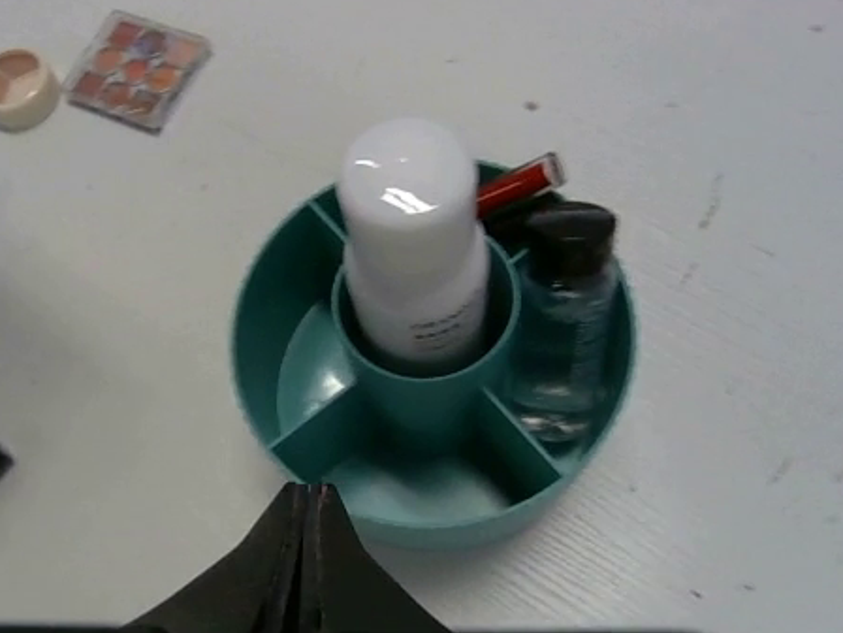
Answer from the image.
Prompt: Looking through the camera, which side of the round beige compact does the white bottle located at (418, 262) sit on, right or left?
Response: right

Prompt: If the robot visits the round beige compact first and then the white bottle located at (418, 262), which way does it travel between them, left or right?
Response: right

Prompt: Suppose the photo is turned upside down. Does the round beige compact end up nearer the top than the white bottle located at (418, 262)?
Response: no

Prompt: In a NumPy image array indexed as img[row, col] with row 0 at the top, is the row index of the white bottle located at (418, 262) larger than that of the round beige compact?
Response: yes

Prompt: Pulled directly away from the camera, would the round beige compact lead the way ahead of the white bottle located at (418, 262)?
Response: yes

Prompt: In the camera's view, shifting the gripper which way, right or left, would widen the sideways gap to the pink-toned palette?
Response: right

